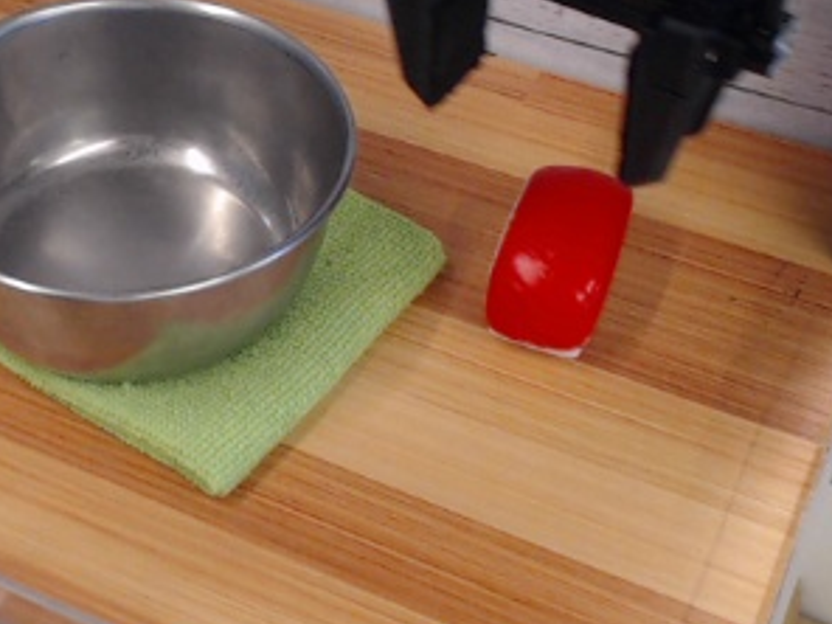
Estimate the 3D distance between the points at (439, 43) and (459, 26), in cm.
0.9
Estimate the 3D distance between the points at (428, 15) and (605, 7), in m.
0.042
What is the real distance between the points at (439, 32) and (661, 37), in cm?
6.2
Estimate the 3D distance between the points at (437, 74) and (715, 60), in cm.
7.2
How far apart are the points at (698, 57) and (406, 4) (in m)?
0.072
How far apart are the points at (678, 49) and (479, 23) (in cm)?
7.4
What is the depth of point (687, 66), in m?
0.360
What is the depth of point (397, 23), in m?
0.406
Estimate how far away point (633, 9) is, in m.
0.371
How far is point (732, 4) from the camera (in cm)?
35.8
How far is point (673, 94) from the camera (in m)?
0.367
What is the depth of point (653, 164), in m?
0.385
